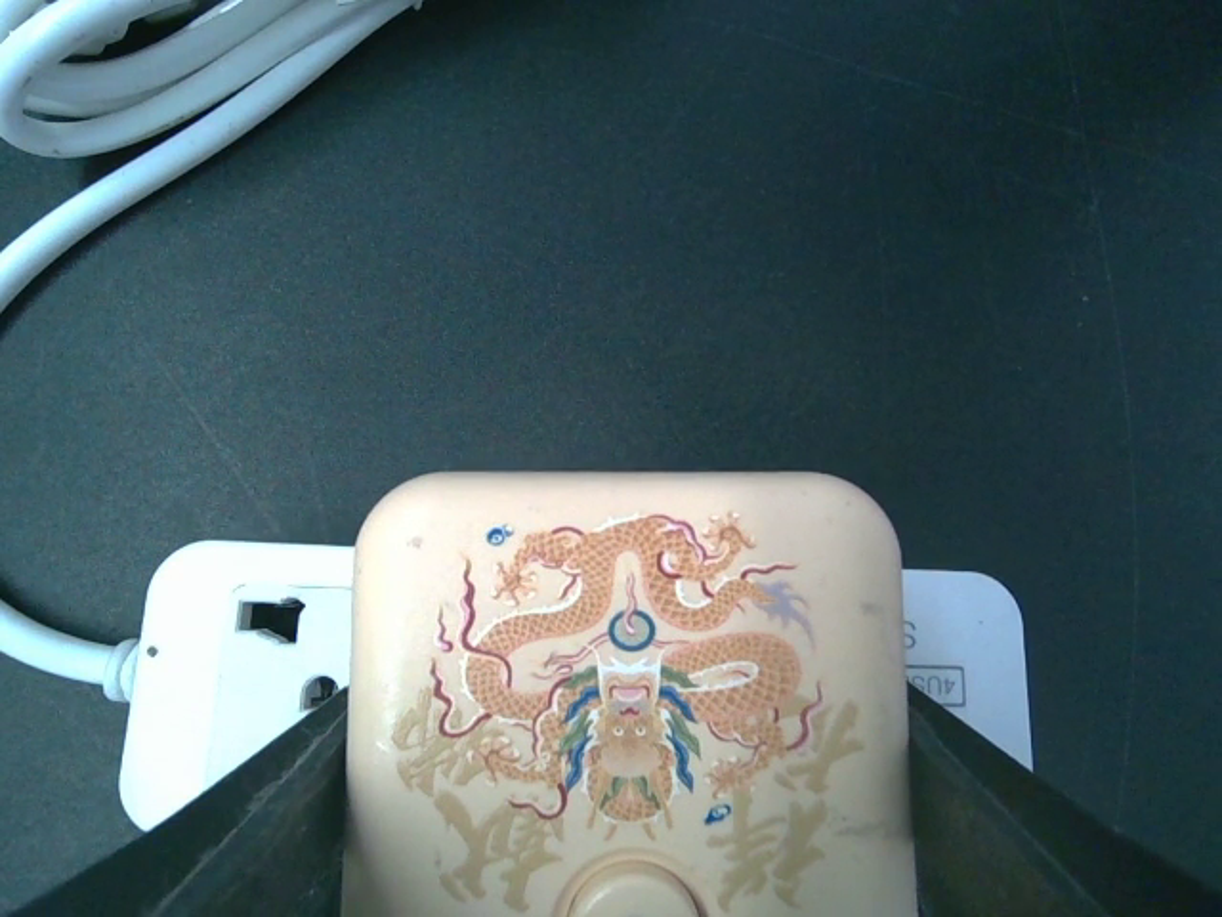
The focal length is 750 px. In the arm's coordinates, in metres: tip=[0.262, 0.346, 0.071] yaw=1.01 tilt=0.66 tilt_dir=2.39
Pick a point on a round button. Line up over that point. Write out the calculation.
Round button: at (631, 887)
Spot straight below the gripper: (624, 721)
Gap right in the image ≈ -0.003 m
Gap up in the image ≈ -0.011 m
Image right, in the arm's axes = (cos(yaw), sin(yaw)) = (cos(1.01), sin(1.01)) = (0.532, 0.847)
Image up, in the arm's axes = (-sin(yaw), cos(yaw)) = (-0.847, 0.532)
Move = gap right × image right + gap up × image up = -0.003 × (0.532, 0.847) + (-0.011) × (-0.847, 0.532) = (0.008, -0.008) m
Target = tip + move = (0.262, 0.346) + (0.008, -0.008) = (0.270, 0.338) m
Distance to move = √(0.008² + (-0.008)²) = 0.011 m
Already lined up (within 0.02 m)? 0.011 < 0.02, so yes
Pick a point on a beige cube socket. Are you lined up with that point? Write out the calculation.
Beige cube socket: at (631, 707)
Spot straight below the gripper: (624, 721)
Gap right in the image ≈ -0.003 m
Gap up in the image ≈ 0.005 m
Image right, in the arm's axes = (cos(yaw), sin(yaw)) = (cos(1.01), sin(1.01)) = (0.532, 0.847)
Image up, in the arm's axes = (-sin(yaw), cos(yaw)) = (-0.847, 0.532)
Move = gap right × image right + gap up × image up = -0.003 × (0.532, 0.847) + 0.005 × (-0.847, 0.532) = (-0.006, 0.000) m
Target = tip + move = (0.262, 0.346) + (-0.006, 0.000) = (0.256, 0.346) m
Distance to move = √((-0.006)² + 0.000²) = 0.006 m
Lined up (within 0.02 m)? 0.006 < 0.02, so yes
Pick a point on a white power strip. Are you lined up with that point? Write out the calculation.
White power strip: at (249, 621)
Spot straight below the gripper: (624, 721)
Gap right in the image ≈ -0.060 m
Gap up in the image ≈ 0.013 m
Image right, in the arm's axes = (cos(yaw), sin(yaw)) = (cos(1.01), sin(1.01)) = (0.532, 0.847)
Image up, in the arm's axes = (-sin(yaw), cos(yaw)) = (-0.847, 0.532)
Move = gap right × image right + gap up × image up = -0.060 × (0.532, 0.847) + 0.013 × (-0.847, 0.532) = (-0.043, -0.044) m
Target = tip + move = (0.262, 0.346) + (-0.043, -0.044) = (0.219, 0.302) m
Distance to move = √((-0.043)² + (-0.044)²) = 0.062 m
Lined up (within 0.02 m)? 0.062 ≥ 0.02, so no
